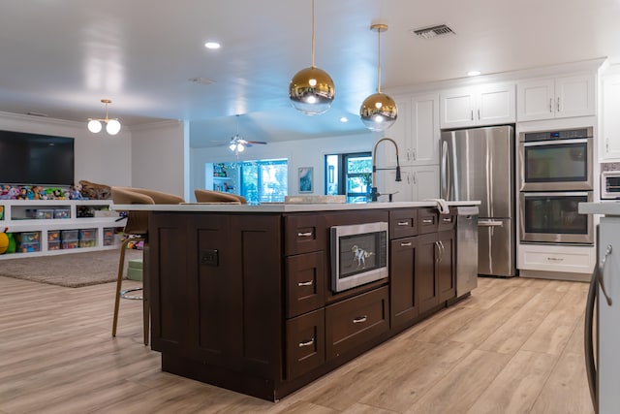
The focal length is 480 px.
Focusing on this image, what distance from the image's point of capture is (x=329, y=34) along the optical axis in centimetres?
410

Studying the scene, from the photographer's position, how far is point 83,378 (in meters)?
2.32

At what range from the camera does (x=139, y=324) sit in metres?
3.33

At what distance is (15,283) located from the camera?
507cm

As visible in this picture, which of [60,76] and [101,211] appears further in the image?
[101,211]

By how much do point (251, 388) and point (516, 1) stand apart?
3.13 meters

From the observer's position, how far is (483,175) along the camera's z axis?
17.5ft

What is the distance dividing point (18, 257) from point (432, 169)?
6207mm

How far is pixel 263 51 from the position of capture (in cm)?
462

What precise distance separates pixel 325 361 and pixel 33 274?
4.60 m

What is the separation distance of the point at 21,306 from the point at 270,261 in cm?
295

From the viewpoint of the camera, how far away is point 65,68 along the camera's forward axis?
5117 millimetres

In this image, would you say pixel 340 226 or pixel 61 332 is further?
pixel 61 332

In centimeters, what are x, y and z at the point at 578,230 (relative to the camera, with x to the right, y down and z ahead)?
(274, 24, 491)

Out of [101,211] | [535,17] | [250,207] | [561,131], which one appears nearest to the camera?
[250,207]

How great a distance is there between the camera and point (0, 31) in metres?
4.00

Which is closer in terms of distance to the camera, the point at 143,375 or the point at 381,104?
the point at 143,375

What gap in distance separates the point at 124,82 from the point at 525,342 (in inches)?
200

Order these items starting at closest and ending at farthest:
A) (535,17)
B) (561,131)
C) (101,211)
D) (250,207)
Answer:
(250,207)
(535,17)
(561,131)
(101,211)

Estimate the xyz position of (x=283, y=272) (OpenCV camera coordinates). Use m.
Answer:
(-0.11, 0.27, 2.01)

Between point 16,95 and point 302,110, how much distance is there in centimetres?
517

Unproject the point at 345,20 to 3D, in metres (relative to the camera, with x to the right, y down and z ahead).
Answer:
(0.28, -1.45, 3.77)

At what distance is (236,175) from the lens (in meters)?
12.7
